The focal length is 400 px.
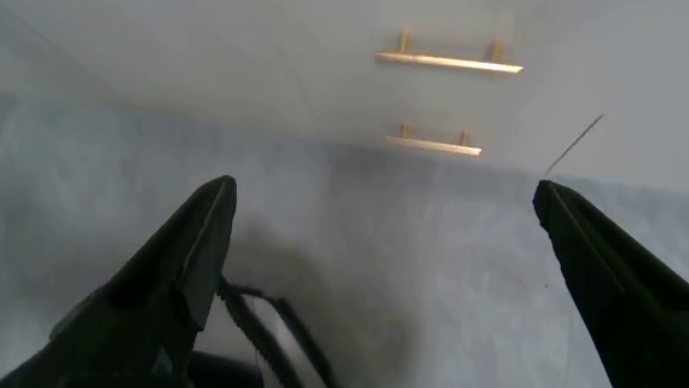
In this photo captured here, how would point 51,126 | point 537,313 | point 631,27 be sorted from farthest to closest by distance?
1. point 51,126
2. point 537,313
3. point 631,27

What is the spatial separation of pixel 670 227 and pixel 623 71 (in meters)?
0.509

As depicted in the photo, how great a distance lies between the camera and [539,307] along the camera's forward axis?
2.293 ft

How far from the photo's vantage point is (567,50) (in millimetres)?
350

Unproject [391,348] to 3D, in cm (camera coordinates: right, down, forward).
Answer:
(8.7, 28.9, 72.9)

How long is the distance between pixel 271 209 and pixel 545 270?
545 millimetres

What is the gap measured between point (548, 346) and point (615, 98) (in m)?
0.473

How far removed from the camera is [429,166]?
79.9cm

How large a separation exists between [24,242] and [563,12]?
3.669ft

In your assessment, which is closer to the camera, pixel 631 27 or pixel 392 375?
pixel 631 27

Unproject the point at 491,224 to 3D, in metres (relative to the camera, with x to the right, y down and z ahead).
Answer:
(0.283, 0.058, 0.748)

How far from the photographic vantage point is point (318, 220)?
2.636ft

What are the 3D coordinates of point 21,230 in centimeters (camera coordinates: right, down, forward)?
(-74.1, 8.4, 93.0)

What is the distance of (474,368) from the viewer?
2.283ft

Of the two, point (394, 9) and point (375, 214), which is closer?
point (394, 9)

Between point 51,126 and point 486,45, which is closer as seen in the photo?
point 486,45

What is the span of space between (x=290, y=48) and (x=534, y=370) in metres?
0.657

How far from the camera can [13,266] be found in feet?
2.980

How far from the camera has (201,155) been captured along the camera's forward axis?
895 mm

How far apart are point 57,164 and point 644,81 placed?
1133 millimetres

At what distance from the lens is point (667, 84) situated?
35.9 cm

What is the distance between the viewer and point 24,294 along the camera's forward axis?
881 mm

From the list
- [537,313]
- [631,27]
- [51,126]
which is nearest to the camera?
[631,27]
